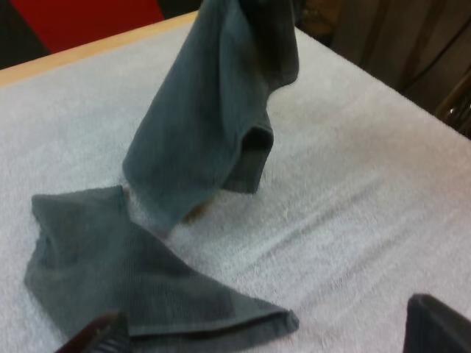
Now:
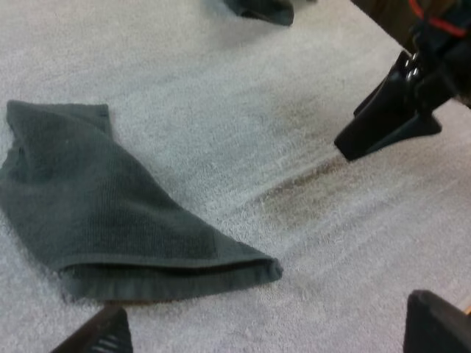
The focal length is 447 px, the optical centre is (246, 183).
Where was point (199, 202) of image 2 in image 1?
[213, 264]
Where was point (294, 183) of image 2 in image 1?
[301, 233]
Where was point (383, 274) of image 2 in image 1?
[399, 311]
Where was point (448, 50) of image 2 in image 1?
moved
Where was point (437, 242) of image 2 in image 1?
[448, 272]
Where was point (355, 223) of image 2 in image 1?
[365, 264]
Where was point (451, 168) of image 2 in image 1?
[453, 197]
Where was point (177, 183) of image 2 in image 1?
[192, 249]
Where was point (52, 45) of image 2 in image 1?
[67, 138]
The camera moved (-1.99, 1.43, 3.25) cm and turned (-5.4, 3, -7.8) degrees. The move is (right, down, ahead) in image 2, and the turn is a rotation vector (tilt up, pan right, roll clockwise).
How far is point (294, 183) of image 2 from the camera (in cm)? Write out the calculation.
In image 1: (301, 233)
Lens distortion: small
Corrected for the turn = (301, 233) rotated by (5.4, -3, 7.8) degrees = (273, 196)
Parallax in x = 273 - 294 = -21 px
Pixels from centre = 273 - 246 = 27 px
Depth = (focal length * move right - pixels from centre * move ahead) / parallax = (447 * (-1.99) - 27 * 3.25) / (-21) = (-889.53 - 87.75) / (-21) = -977.28 / (-21) = 46.5 cm
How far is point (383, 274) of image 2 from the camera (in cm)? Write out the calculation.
In image 1: (399, 311)
Lens distortion: small
Corrected for the turn = (399, 311) rotated by (5.4, -3, 7.8) degrees = (355, 282)
Parallax in x = 355 - 383 = -28 px
Pixels from centre = 355 - 246 = 109 px
Depth = (focal length * move right - pixels from centre * move ahead) / parallax = (447 * (-1.99) - 109 * 3.25) / (-28) = (-889.53 - 354.25) / (-28) = -1243.78 / (-28) = 44.4 cm
